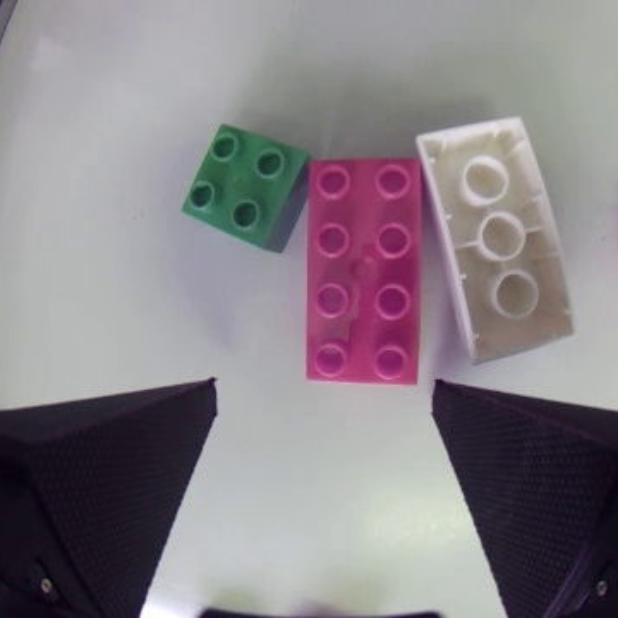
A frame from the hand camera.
Suppose the frame were flipped horizontally; would the lime-green brick near (x=248, y=191) then be leftward of the large pink brick near (x=363, y=189)? No
Shifting my gaze from the lime-green brick near (x=248, y=191) to the large pink brick near (x=363, y=189) in this shot, do my eyes move left or right? Right
